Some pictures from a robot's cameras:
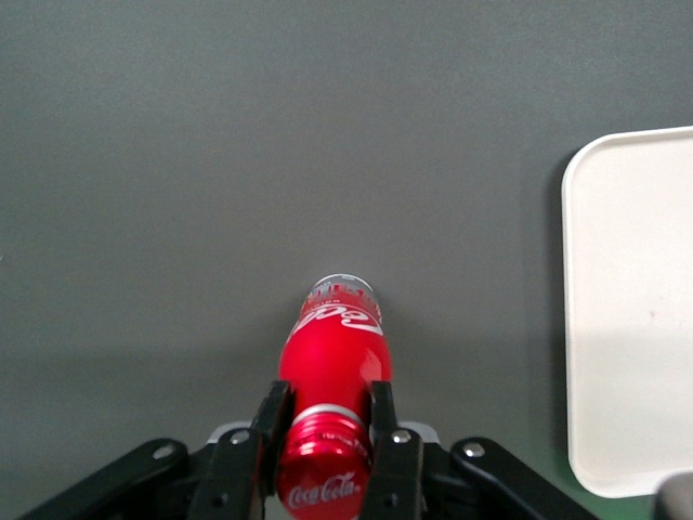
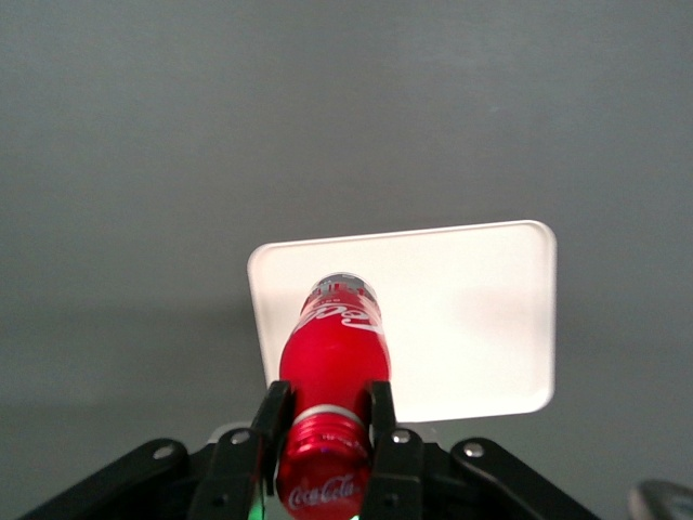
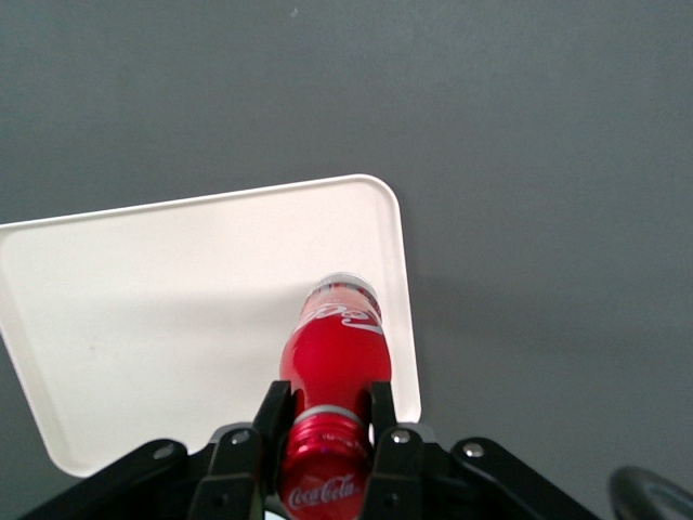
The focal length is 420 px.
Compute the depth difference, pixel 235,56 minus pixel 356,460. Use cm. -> 20.8
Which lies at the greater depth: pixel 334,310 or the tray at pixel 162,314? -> tray at pixel 162,314
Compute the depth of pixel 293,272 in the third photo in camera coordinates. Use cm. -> 37.0
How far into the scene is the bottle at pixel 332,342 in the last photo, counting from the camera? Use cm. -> 17.0
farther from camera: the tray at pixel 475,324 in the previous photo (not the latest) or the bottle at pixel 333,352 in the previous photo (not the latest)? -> tray
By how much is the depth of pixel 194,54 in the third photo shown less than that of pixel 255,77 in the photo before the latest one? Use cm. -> 15.0
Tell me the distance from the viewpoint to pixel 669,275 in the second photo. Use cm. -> 52.5
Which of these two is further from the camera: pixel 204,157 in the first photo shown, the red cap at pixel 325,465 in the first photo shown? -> pixel 204,157 in the first photo shown
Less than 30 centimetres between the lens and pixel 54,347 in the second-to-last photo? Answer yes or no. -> no
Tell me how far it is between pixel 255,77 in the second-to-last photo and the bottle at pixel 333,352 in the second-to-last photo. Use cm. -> 41.2
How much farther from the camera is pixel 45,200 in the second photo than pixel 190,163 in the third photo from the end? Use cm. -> 23.8
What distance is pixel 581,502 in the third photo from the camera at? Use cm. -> 43.3
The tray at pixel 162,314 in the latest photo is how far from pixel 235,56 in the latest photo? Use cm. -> 23.1
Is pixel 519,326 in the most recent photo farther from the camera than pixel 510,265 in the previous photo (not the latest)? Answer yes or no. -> no
